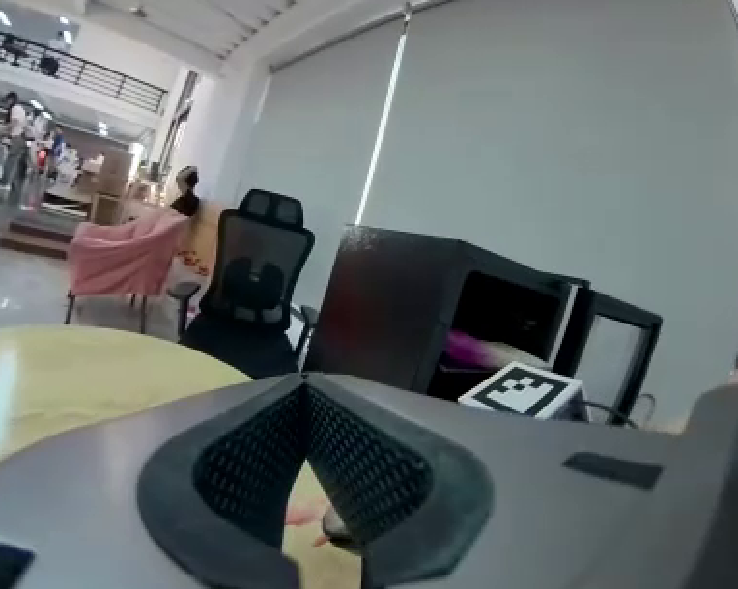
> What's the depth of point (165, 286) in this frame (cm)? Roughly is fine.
around 160 centimetres
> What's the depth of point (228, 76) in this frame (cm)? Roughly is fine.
around 258 centimetres
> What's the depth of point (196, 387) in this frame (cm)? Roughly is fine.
around 42 centimetres
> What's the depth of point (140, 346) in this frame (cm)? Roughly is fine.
around 43 centimetres
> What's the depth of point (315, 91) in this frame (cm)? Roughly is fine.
around 193 centimetres
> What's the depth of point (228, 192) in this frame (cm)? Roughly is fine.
around 254 centimetres
